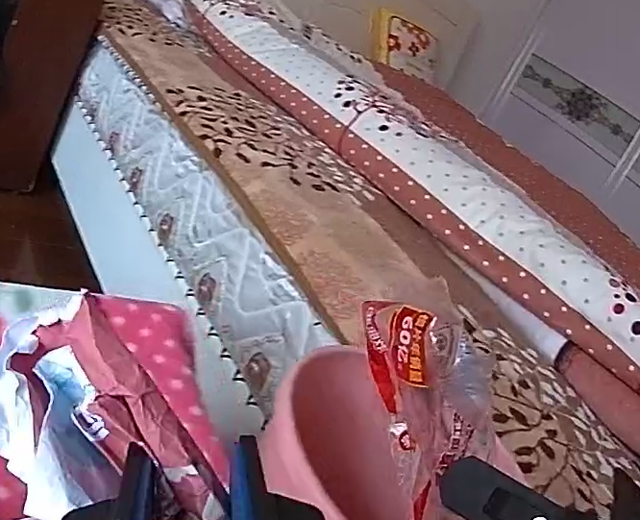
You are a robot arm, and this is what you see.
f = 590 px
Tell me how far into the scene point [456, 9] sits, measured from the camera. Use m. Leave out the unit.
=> 2.514
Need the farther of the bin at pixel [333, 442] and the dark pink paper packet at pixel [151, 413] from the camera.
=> bin
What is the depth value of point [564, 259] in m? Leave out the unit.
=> 0.712
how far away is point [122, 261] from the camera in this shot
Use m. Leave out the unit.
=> 0.994
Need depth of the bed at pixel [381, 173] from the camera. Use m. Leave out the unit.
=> 0.928
